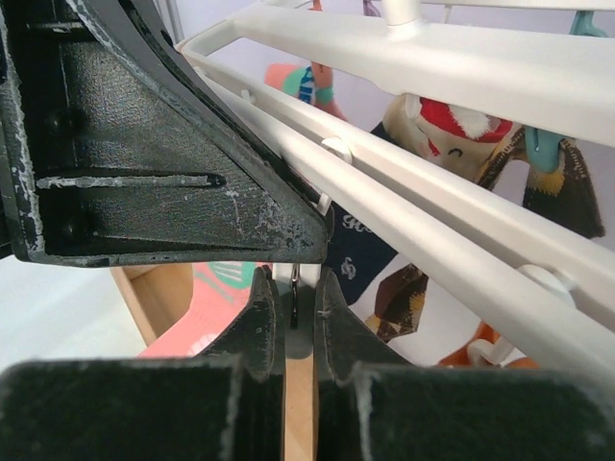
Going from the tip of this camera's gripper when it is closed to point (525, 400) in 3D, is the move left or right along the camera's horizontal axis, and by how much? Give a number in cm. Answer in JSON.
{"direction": "right", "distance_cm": 1.9}

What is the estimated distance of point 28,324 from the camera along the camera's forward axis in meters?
0.604

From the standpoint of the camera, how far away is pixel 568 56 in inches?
3.94

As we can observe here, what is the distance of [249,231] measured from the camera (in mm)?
121

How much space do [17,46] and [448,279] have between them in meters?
0.112

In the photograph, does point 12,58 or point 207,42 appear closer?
point 12,58

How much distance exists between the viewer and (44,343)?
0.585 metres

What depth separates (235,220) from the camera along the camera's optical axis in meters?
0.121

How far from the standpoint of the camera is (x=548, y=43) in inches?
4.21

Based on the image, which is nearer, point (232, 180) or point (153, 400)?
point (153, 400)

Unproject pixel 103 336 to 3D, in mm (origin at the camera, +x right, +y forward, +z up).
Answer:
(-294, 591, -152)

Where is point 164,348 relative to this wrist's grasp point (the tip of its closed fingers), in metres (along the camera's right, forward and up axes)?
(-0.142, 0.267, -0.102)

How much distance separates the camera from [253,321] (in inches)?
3.77

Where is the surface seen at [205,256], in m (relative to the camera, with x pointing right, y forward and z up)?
(-0.030, 0.119, -0.008)

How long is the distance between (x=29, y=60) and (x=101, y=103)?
0.018m

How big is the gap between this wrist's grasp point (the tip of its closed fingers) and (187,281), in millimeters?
532

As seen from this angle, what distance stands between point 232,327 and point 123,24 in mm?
77

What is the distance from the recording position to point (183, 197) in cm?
11.9

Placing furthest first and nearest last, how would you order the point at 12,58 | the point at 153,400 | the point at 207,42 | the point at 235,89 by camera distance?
the point at 207,42 > the point at 235,89 > the point at 12,58 > the point at 153,400

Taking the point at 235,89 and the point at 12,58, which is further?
the point at 235,89

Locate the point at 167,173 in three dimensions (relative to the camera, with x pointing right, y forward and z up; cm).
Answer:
(-3.9, 11.6, 1.6)

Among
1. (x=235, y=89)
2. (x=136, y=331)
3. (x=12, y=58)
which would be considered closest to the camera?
(x=12, y=58)

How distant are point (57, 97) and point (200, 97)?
1.45 inches

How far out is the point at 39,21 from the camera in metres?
0.098

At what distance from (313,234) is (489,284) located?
56mm

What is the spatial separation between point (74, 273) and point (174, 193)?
64.5 centimetres

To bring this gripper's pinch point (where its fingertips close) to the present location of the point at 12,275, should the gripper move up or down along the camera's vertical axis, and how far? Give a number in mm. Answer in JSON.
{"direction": "down", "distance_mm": 55}
